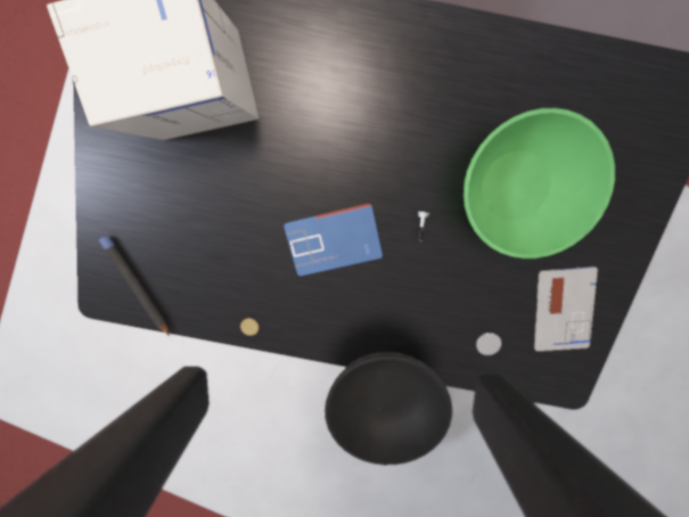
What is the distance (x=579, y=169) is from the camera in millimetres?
277

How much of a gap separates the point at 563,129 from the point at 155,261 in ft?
1.267

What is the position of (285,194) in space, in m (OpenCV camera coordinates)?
(-0.056, -0.061, 0.307)

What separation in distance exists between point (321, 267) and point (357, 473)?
0.258 meters

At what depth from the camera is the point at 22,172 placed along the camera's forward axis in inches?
41.11

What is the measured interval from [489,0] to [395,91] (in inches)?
24.51

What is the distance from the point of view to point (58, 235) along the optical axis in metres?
0.324

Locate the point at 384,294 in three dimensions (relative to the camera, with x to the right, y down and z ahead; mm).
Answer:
(40, 36, 329)

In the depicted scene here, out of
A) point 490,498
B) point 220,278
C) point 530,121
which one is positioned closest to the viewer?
point 530,121

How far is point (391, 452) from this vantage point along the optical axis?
0.339 m

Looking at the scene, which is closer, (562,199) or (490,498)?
(562,199)

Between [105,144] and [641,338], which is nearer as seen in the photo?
[105,144]

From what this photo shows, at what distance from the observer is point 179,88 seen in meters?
0.208

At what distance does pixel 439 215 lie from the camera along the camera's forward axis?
1.013 feet

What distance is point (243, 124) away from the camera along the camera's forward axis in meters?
0.293

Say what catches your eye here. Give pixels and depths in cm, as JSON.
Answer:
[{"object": "bowl", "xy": [539, 182], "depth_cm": 29.5}, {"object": "bolt", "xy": [421, 223], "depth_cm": 30.4}, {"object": "coin", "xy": [249, 326], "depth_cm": 33.9}, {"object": "box", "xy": [155, 60], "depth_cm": 20.4}, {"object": "pen", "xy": [133, 284], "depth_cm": 32.4}, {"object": "card", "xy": [334, 239], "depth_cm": 31.6}]

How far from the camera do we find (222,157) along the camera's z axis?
301mm

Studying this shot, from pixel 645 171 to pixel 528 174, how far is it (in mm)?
103
